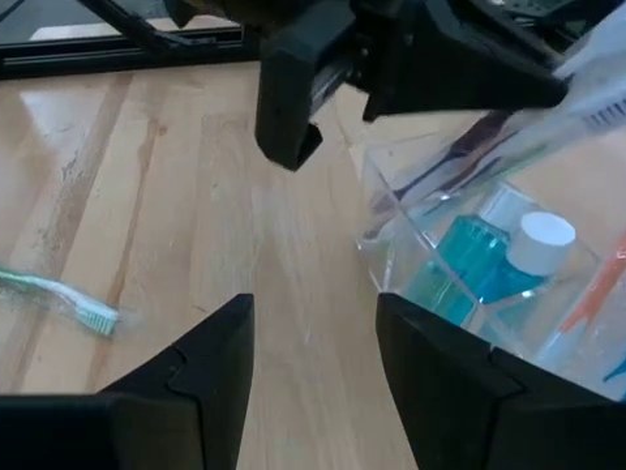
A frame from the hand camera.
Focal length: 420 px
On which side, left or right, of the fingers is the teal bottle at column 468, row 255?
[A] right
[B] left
[A]
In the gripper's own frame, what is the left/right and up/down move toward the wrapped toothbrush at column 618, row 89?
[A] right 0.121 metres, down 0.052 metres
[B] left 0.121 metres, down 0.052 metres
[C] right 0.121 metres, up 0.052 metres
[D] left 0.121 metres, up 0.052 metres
[C]
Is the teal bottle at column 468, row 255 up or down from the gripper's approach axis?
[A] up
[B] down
[B]
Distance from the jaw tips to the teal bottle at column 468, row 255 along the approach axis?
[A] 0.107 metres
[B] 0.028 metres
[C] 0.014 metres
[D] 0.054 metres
[A]
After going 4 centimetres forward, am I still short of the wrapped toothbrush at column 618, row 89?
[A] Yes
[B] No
[A]
